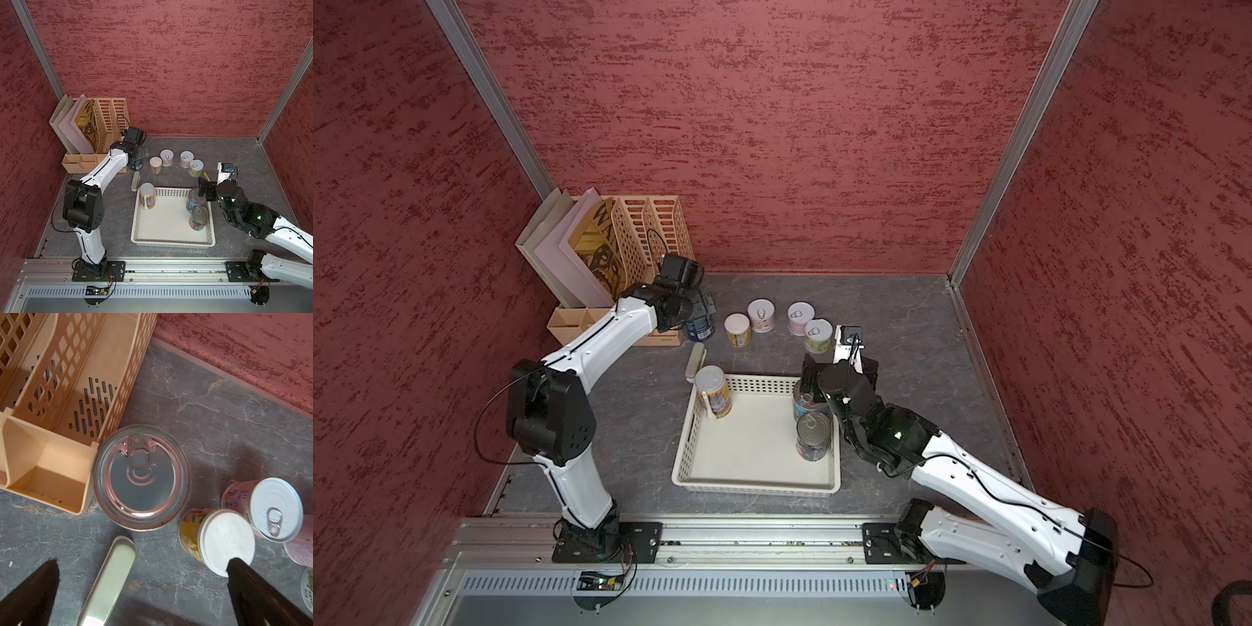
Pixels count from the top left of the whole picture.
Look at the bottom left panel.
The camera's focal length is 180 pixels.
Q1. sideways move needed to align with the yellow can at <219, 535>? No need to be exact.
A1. 8 cm to the right

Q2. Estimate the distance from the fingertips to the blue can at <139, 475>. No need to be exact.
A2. 7 cm

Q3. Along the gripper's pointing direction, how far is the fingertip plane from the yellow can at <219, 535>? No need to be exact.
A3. 8 cm

